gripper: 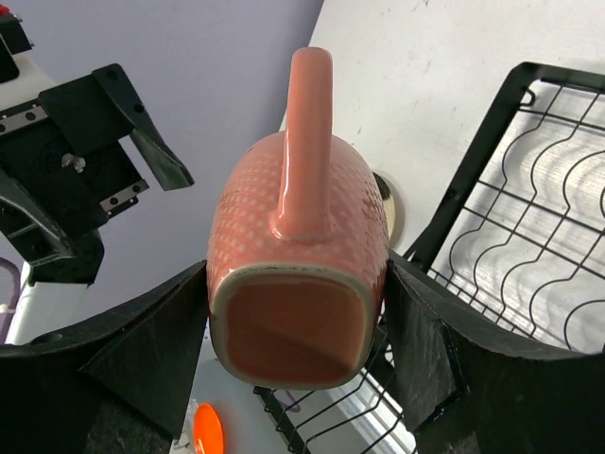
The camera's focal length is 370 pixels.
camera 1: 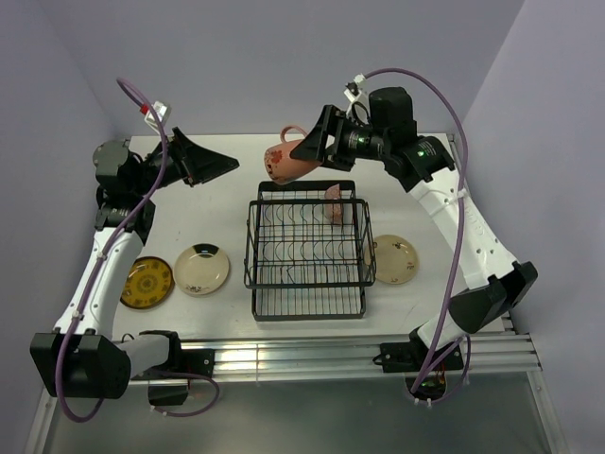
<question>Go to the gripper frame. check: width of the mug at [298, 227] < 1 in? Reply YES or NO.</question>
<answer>NO</answer>
